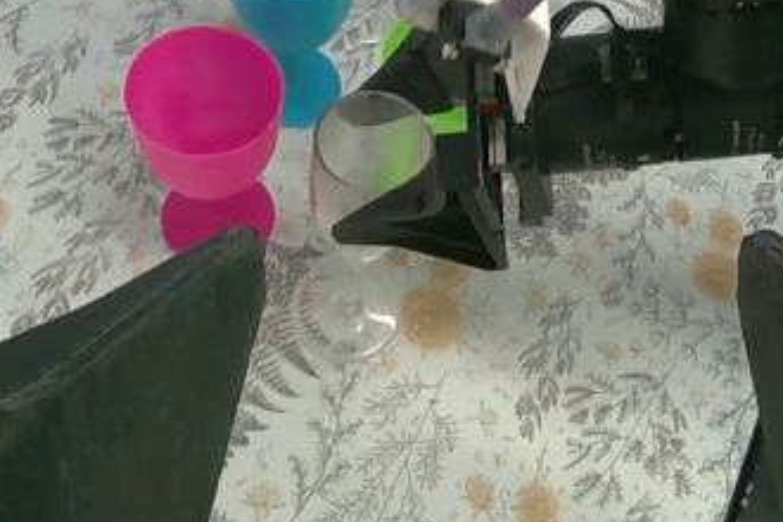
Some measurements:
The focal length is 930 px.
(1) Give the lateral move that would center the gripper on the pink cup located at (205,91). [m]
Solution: Left 0.184 m.
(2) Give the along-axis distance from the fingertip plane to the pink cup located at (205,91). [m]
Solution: 0.291 m.
